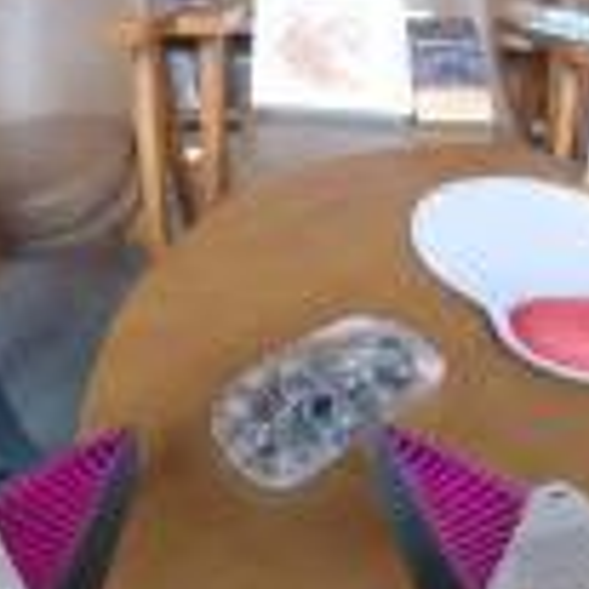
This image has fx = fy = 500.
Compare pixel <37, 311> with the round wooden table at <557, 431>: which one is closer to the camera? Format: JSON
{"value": "round wooden table at <557, 431>"}
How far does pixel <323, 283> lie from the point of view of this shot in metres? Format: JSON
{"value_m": 0.315}
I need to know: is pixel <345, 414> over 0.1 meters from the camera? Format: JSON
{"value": true}
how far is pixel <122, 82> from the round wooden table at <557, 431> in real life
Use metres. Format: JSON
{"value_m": 0.970}
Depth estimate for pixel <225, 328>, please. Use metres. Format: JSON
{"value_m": 0.279}
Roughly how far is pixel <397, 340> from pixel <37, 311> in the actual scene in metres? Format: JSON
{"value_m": 1.076}
